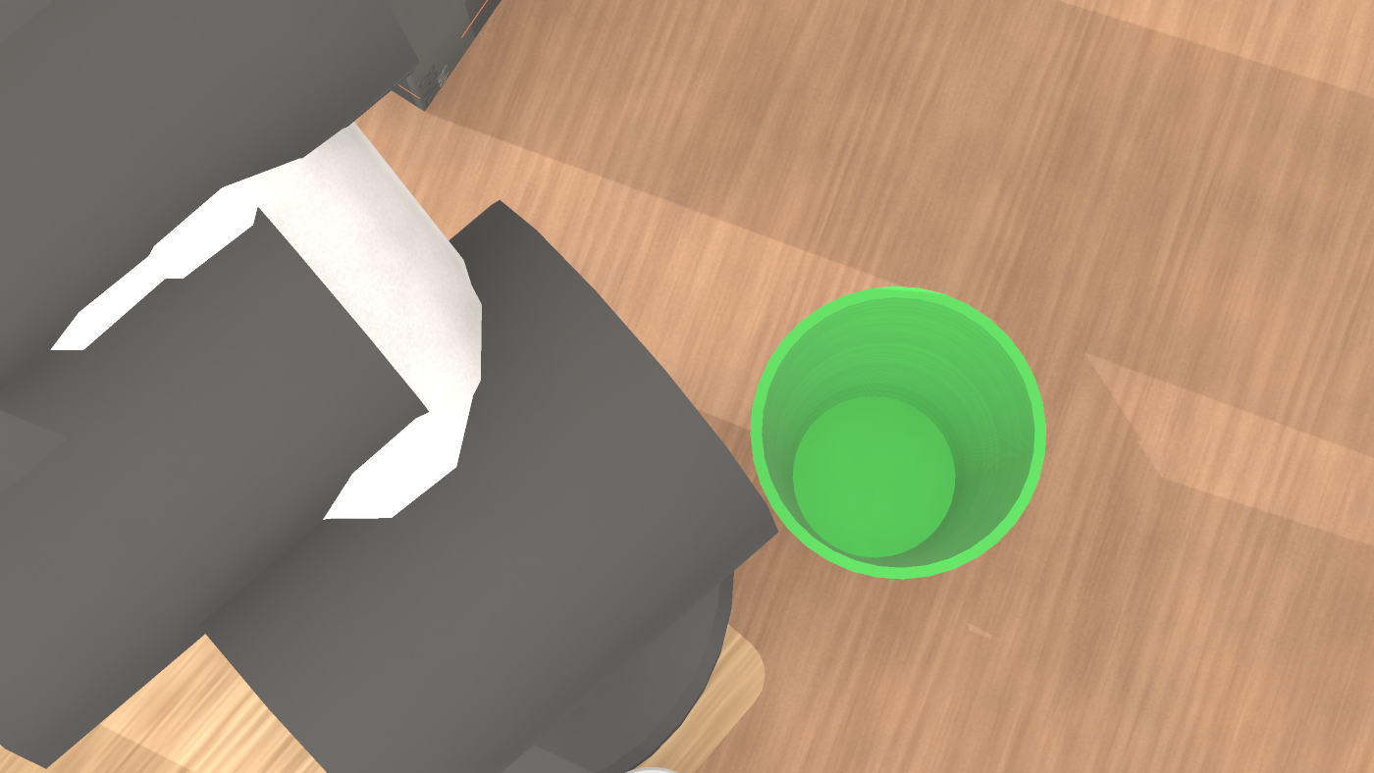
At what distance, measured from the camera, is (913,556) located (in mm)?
763

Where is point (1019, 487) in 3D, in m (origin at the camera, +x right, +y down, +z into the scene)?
(0.088, 0.027, 0.713)

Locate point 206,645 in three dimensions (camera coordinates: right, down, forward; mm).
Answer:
(-142, 77, 800)

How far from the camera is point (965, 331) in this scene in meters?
0.72

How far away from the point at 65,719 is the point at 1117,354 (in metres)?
0.36

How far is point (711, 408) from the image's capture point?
2.664ft

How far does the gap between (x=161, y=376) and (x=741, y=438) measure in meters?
0.28

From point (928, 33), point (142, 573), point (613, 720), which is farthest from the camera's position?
point (928, 33)

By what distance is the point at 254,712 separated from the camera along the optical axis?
79.7cm

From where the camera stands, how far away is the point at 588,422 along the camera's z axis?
1.960ft

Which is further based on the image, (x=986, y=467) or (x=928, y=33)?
(x=928, y=33)

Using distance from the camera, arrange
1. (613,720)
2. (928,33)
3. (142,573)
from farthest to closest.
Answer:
1. (928,33)
2. (613,720)
3. (142,573)

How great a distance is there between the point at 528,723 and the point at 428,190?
246 mm

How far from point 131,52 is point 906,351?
297 mm

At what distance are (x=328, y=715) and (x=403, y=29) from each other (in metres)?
0.23

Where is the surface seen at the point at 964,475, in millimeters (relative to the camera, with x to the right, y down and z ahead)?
(81, 26, 792)

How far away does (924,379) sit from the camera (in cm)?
77.9

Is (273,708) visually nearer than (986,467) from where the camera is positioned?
Yes

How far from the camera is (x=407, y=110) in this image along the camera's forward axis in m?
0.83

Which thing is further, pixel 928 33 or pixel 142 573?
pixel 928 33

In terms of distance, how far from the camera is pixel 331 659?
23.22 inches

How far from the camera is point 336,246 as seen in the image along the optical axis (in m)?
0.57

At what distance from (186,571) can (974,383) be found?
0.860 ft
